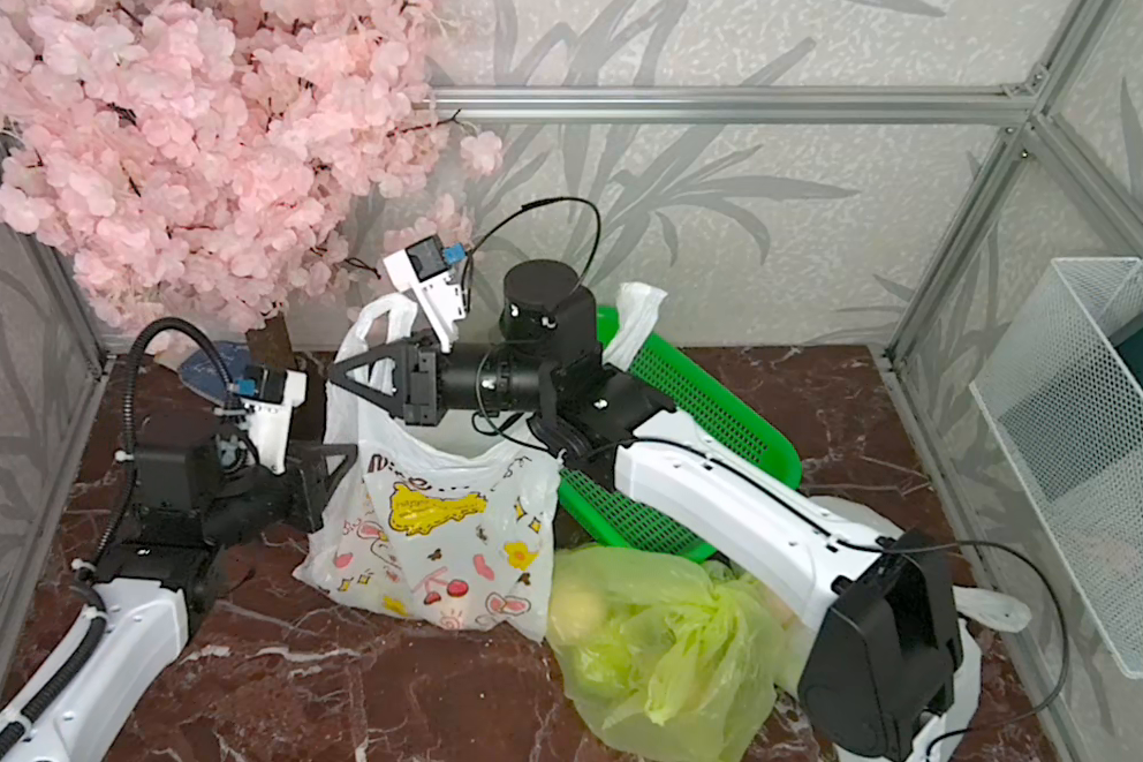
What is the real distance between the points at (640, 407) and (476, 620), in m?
0.371
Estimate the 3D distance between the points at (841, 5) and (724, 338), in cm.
48.2
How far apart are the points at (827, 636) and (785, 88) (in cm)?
71.1
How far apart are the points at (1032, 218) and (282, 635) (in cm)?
100.3
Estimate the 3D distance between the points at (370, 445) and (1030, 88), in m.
0.841
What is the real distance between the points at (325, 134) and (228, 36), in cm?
11.9
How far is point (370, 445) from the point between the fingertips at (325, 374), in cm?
8.2
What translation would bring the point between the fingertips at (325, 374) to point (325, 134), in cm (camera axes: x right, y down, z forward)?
-0.3, -21.1, 2.1
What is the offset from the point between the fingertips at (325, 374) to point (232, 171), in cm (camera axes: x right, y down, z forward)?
-9.6, -19.1, 6.2
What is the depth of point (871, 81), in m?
0.972
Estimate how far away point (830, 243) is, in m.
1.140
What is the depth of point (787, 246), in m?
1.149
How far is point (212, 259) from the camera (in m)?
0.820
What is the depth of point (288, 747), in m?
0.874
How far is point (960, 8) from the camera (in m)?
0.904
